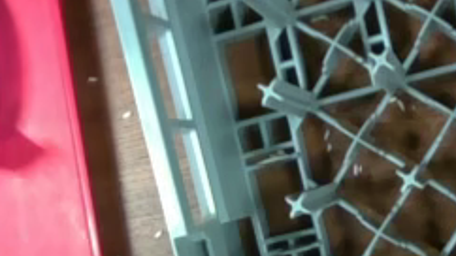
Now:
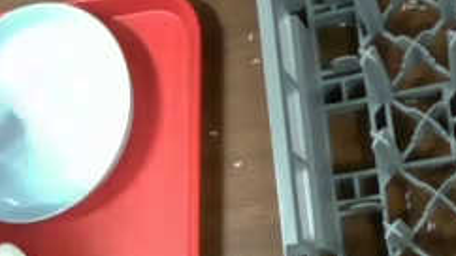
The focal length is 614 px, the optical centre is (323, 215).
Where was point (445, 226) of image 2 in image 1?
[373, 168]
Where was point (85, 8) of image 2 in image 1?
out of view
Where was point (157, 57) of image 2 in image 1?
out of view
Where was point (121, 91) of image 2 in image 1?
out of view
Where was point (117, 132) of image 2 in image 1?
out of view
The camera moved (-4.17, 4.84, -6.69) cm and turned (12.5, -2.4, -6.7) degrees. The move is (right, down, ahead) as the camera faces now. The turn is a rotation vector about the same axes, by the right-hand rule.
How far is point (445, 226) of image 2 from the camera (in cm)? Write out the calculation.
Match in image 1: (373, 168)
Lens distortion: small
Without the rotation = (373, 168) rotated by (-12.5, 2.4, 6.7) degrees = (397, 310)
Shift in y = 310 - 226 = 84 px
Pixels from centre = 310 - 215 = 95 px
Depth = (focal length × move down - pixels from centre × move ahead) / shift = (614 × 4.84 - 95 × (-6.69)) / 84 = (2971.76 - (-635.55)) / 84 = 3607.31 / 84 = 42.9 cm
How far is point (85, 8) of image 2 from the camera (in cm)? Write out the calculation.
Match in image 1: out of view, so can't triangulate
Depth ≈ 51.5 cm
